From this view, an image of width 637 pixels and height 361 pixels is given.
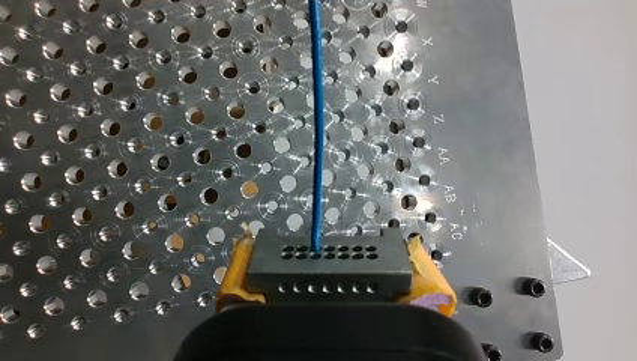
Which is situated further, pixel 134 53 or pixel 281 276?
pixel 134 53

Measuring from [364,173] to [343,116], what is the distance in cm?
3.1

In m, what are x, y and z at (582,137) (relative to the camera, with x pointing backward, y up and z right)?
(-0.265, 0.032, 0.152)

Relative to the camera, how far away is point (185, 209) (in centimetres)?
22.3

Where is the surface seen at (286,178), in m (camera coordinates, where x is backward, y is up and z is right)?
(-0.228, 0.008, -0.017)

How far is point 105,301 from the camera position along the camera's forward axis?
0.219 m

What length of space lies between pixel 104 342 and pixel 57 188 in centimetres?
7.7

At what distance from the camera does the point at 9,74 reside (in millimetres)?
213

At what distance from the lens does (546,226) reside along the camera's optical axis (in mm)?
244

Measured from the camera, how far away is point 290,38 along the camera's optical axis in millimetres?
228

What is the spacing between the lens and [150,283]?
22.1cm

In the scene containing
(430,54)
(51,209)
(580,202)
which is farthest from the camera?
(580,202)

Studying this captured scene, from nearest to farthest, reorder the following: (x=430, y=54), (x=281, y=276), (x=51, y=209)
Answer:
(x=281, y=276)
(x=51, y=209)
(x=430, y=54)

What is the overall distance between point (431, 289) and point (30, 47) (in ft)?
0.708

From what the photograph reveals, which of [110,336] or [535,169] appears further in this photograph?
[535,169]

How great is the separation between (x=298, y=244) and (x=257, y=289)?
0.016m

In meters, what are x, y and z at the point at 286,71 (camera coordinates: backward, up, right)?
(-0.227, 0.061, -0.017)

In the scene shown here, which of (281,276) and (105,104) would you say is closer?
(281,276)

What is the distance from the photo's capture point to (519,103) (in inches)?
9.53

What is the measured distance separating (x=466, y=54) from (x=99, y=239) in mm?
207

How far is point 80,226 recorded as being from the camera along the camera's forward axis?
8.56 inches

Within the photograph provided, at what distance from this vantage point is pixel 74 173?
0.220 meters

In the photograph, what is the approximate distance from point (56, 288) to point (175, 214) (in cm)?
6.5
